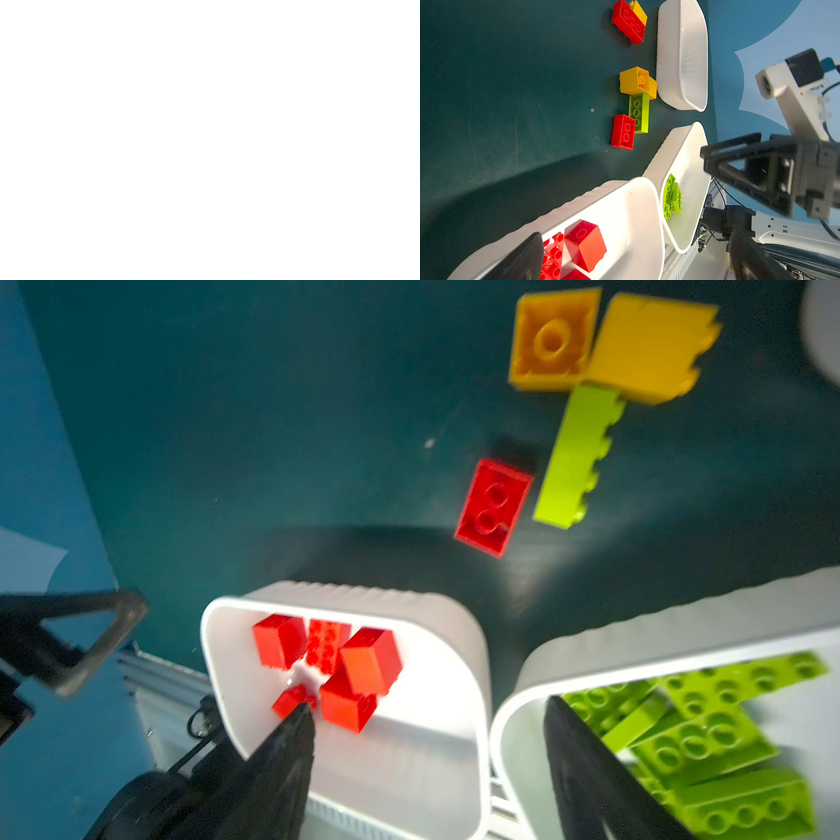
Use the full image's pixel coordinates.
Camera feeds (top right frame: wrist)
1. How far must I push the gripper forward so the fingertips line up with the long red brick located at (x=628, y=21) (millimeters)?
Approximately 284 millimeters.
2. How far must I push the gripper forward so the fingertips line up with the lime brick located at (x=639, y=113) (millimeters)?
Approximately 232 millimeters.
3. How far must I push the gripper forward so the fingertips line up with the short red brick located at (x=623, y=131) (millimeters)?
Approximately 199 millimeters.
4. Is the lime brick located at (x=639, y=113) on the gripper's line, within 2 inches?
yes
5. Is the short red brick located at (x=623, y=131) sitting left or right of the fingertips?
Pretty sure it's left.
